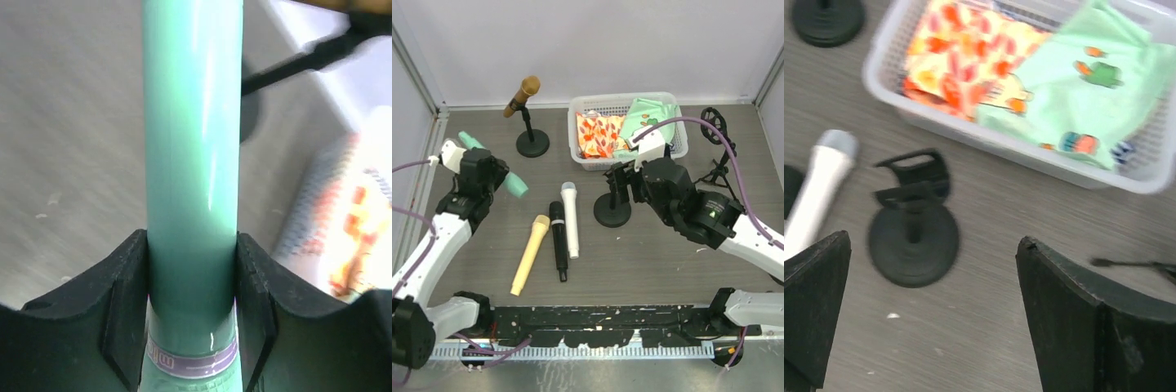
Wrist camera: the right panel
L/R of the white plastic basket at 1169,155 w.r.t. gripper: right
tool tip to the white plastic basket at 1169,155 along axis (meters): 0.193
